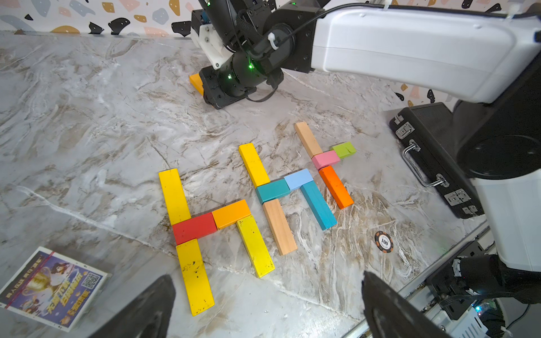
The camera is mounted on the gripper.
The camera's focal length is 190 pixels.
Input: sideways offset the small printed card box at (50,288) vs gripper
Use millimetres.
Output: left 255
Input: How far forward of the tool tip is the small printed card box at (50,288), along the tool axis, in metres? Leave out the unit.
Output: 0.081
